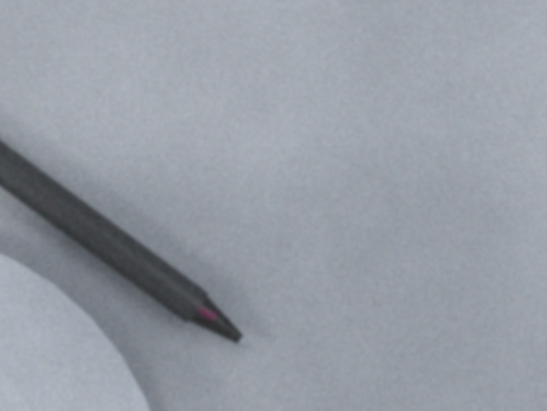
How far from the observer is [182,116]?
27.8 cm

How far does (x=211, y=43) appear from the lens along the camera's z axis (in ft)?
0.91

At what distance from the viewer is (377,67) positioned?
0.917ft

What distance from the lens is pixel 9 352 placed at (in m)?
0.27

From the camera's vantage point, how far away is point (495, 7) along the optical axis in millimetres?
280
